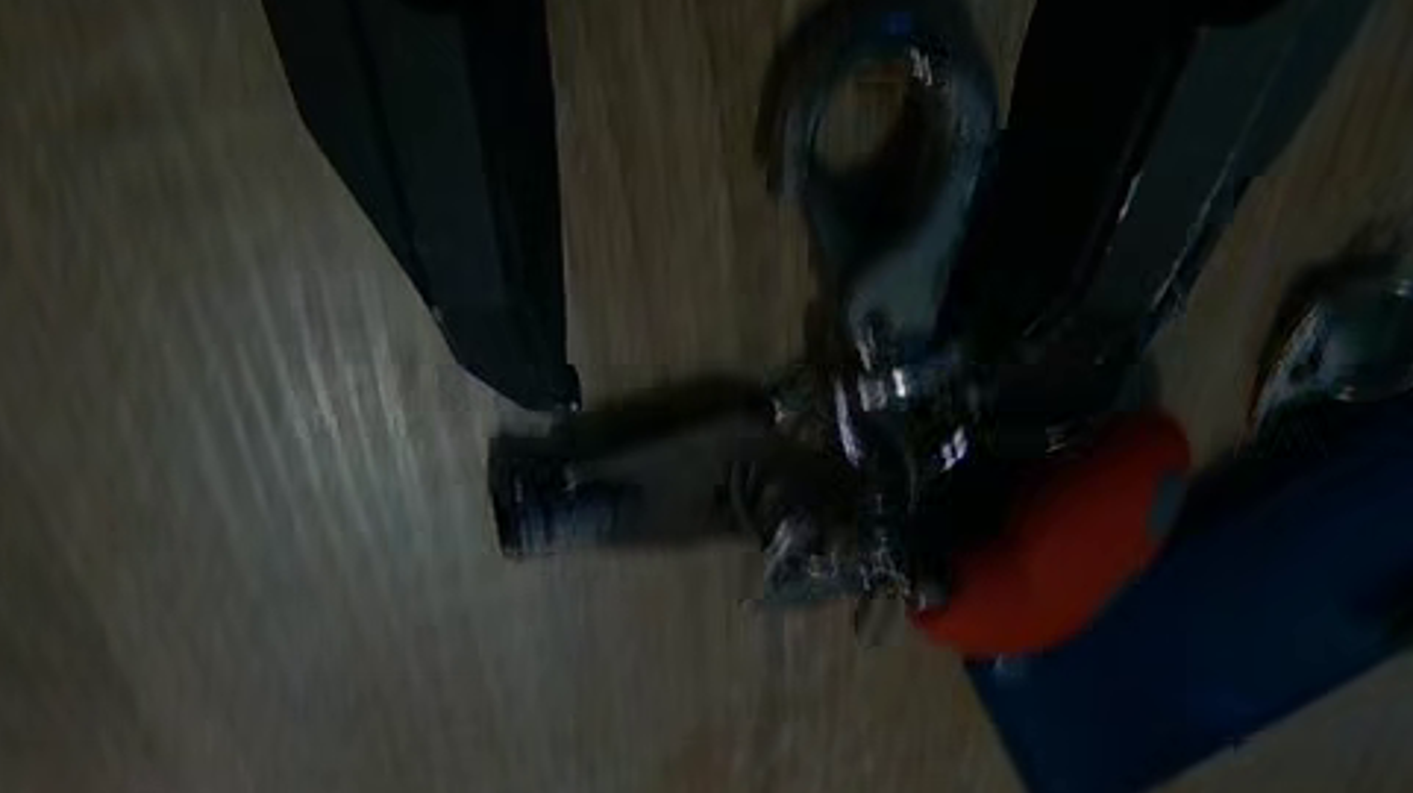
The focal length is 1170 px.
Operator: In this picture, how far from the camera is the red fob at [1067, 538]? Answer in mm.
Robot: 156mm
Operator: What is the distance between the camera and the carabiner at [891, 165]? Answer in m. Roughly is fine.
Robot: 0.13m
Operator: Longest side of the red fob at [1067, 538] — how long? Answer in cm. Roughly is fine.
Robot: 4cm
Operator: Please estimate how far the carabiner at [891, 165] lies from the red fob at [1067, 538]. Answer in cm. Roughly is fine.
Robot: 6cm
